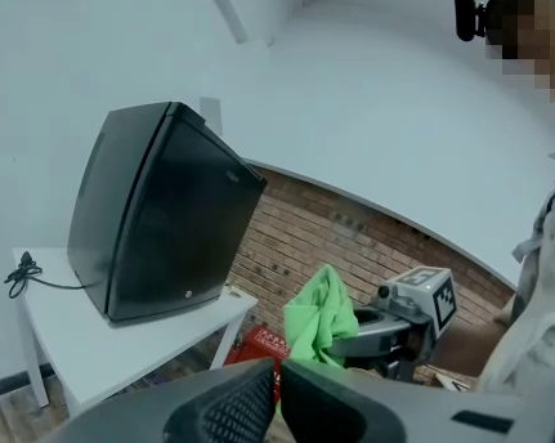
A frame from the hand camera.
Can you tell how far the spot at pixel (317, 335) is from the camera? about 0.164 m
The spot at pixel (224, 106) and the spot at pixel (438, 329): which of them is farther from the lens? the spot at pixel (224, 106)
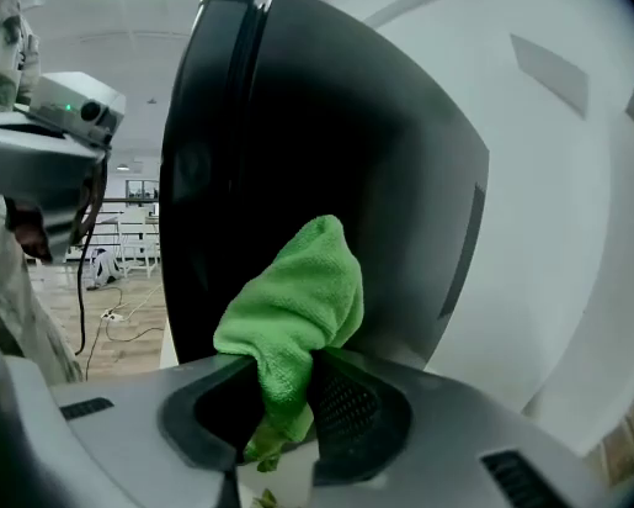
Can you tell how far the spot at pixel (339, 307) is from the camera? about 0.097 m
The spot at pixel (145, 201) and the spot at pixel (309, 253): which of them is farther from the lens? the spot at pixel (145, 201)
